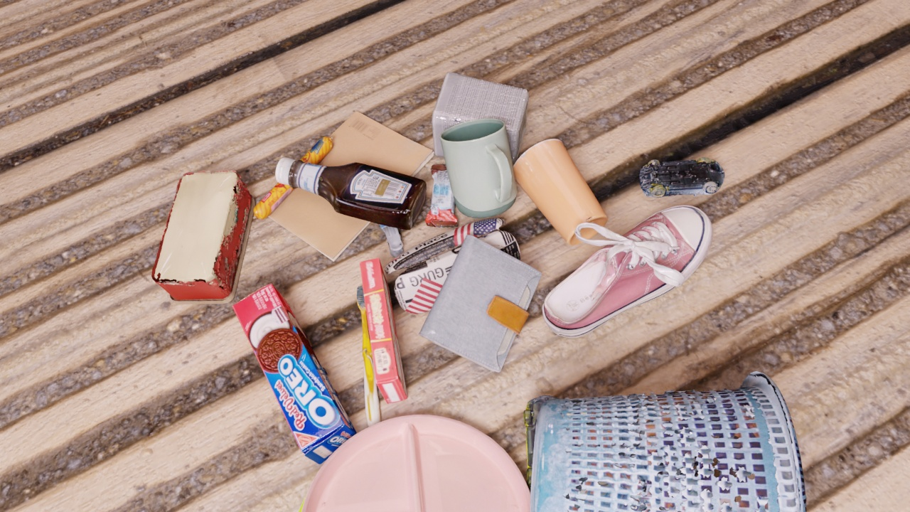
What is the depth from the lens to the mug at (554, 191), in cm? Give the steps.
Opposite edges: (521, 154), (579, 243)
True size parallel to the image plane ≈ 13.4 cm
Apparent size = √((579 − 521)² + (243 − 154)²) = 106 px
Focal length ≈ 650 px
Distance = focal length × true size / apparent size = 650 × 13.4 / 106 = 82.2 cm
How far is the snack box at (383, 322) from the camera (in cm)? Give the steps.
Opposite edges: (369, 259), (394, 402)
True size parallel to the image plane ≈ 16.7 cm
Apparent size = √((394 − 369)² + (402 − 259)²) = 145 px
Distance = focal length × true size / apparent size = 650 × 16.7 / 145 = 74.9 cm
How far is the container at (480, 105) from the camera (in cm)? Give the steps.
Opposite edges: (432, 116), (525, 116)
True size parallel to the image plane ≈ 12.7 cm
Apparent size = 525 − 432 = 93 px
Distance = focal length × true size / apparent size = 650 × 12.7 / 93 = 88.8 cm
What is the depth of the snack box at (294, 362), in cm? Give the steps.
Opposite edges: (254, 291), (334, 451)
True size parallel to the image plane ≈ 20.4 cm
Apparent size = √((334 − 254)² + (451 − 291)²) = 179 px
Distance = focal length × true size / apparent size = 650 × 20.4 / 179 = 74.1 cm
